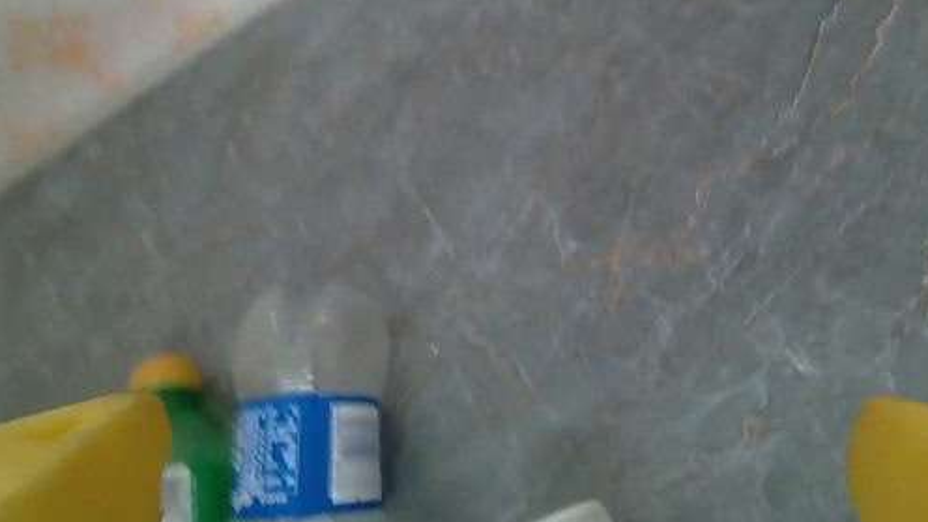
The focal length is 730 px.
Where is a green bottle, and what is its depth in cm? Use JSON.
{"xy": [195, 481], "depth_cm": 28.4}
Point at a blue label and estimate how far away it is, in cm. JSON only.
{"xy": [307, 448], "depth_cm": 26.0}
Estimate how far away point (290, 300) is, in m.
0.29
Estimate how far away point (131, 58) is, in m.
0.49
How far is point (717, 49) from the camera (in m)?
0.33
